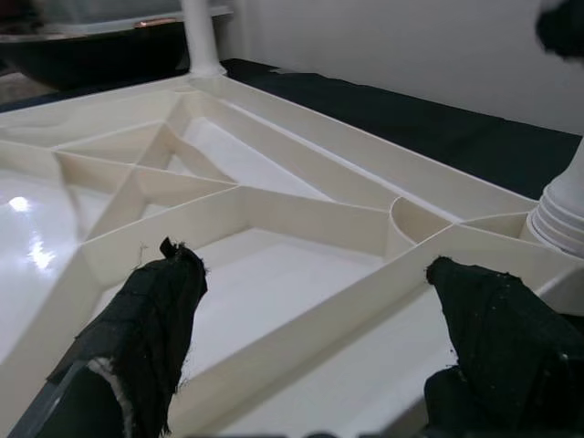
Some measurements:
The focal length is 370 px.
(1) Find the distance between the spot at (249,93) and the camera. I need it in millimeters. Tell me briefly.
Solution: It's roughly 442 millimeters from the lens.
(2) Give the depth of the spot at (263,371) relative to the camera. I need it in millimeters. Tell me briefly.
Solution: Close to 149 millimeters.
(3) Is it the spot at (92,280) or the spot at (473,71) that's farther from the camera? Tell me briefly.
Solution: The spot at (473,71) is farther.
